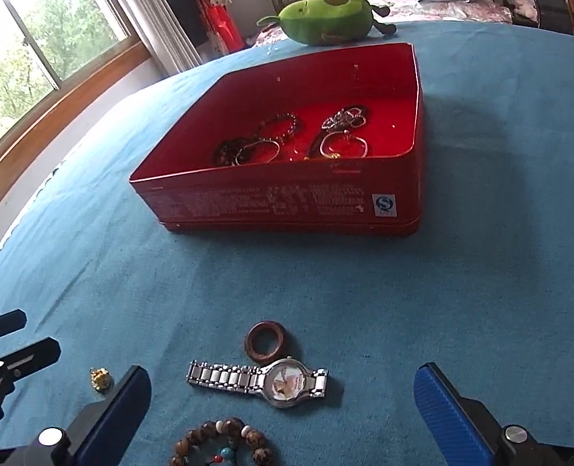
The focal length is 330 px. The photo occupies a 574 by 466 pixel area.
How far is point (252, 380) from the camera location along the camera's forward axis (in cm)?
18.4

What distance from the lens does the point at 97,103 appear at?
4.923ft

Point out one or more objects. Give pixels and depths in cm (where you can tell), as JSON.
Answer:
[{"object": "brown wooden ring", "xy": [265, 342]}, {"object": "red tin box", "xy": [282, 209], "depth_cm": 23.9}, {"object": "silver watch", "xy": [261, 382], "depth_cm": 17.9}, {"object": "green plush toy", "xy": [330, 17], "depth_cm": 50.9}]

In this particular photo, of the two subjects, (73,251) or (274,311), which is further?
(73,251)

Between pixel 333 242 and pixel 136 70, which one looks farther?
pixel 136 70

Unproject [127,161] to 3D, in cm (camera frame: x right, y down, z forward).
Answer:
(-26.5, -12.6, 49.7)

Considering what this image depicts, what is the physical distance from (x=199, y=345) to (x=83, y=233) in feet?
0.957

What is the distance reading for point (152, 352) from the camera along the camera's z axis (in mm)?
225

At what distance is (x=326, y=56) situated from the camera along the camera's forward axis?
1.146 ft

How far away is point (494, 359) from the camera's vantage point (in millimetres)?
146

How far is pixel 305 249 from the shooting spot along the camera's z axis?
0.794ft

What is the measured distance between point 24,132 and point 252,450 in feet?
5.681

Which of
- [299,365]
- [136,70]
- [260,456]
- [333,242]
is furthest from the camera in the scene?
[136,70]

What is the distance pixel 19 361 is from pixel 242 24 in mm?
3086

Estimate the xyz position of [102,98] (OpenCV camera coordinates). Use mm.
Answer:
(-1026, -798, 1529)

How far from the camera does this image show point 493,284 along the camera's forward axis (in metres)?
0.175

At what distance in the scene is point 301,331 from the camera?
0.200 m

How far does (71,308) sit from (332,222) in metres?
0.293
